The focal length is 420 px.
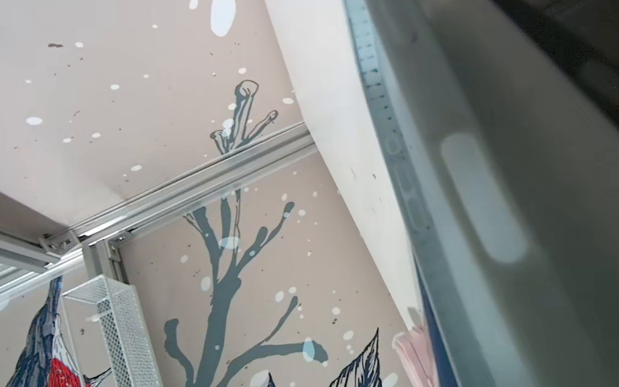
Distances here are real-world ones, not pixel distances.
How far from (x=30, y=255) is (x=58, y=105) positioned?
23.6 centimetres

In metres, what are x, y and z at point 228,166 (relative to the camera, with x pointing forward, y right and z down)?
(0.733, -0.122, -0.043)

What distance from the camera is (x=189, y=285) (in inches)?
28.01

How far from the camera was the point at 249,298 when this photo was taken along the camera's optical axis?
2.262ft

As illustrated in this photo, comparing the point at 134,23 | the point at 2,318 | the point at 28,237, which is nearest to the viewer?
the point at 134,23

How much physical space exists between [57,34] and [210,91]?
0.559 ft

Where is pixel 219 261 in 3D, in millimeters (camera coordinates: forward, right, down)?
(715, -130, 97)

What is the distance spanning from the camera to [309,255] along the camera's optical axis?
694 millimetres

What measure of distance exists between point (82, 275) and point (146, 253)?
88 mm

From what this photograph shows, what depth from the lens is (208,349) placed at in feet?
2.22

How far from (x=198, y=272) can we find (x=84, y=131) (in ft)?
0.81

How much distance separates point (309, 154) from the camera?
0.74 m

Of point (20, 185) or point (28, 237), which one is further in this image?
point (28, 237)

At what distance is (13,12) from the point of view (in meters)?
0.43

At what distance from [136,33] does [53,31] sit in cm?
6.6

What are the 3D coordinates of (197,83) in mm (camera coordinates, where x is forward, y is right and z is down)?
(575, -132, -131)

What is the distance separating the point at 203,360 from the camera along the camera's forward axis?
2.208 feet

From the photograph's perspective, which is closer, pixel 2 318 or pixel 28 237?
pixel 28 237

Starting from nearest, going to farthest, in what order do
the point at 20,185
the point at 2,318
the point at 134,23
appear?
the point at 134,23 → the point at 20,185 → the point at 2,318

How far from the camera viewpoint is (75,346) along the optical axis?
0.71 m

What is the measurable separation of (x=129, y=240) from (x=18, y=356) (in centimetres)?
19.3

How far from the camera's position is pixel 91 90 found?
1.744 ft

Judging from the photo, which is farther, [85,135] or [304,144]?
[304,144]
